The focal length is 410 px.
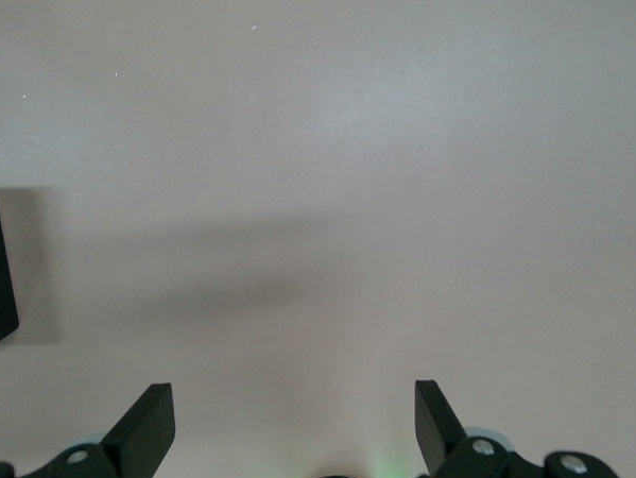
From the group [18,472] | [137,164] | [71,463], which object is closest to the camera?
[71,463]

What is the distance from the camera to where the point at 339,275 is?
0.632m

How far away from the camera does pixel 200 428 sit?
2.301ft

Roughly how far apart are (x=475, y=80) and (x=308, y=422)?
591 millimetres

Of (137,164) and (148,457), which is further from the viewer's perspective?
(137,164)

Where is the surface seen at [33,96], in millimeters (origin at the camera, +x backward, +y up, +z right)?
(-593, 207, -411)

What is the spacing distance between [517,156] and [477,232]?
0.121 metres

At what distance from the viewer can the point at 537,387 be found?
2.157ft

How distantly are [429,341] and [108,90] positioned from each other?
60.9 centimetres

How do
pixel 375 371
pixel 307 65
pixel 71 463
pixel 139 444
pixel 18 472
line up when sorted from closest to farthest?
pixel 71 463, pixel 139 444, pixel 307 65, pixel 375 371, pixel 18 472

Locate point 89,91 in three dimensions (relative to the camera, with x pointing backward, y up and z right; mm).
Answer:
(-589, 211, -328)

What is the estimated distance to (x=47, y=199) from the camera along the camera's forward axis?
625mm

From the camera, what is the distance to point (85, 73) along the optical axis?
58.3 centimetres

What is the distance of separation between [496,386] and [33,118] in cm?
82.1

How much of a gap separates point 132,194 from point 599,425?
2.741ft

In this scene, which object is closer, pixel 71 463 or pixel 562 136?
pixel 71 463

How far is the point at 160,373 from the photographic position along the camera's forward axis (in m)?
0.681

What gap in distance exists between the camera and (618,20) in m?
0.540

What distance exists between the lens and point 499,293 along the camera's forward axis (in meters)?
0.627

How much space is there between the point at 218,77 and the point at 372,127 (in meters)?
0.228

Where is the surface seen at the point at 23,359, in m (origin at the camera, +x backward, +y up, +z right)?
(-0.687, -0.202, -0.493)

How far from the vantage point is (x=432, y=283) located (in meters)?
0.628

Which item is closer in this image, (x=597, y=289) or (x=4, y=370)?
(x=597, y=289)
